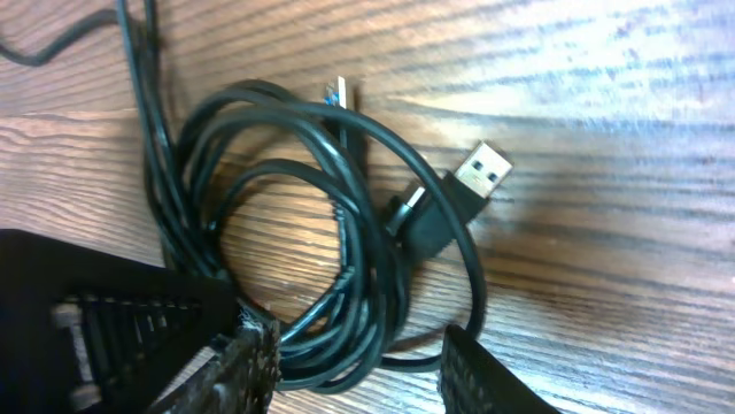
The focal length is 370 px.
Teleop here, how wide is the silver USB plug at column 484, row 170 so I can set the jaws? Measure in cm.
1.2 cm or so.
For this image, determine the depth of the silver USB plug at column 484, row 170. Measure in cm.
11.5 cm from the camera.
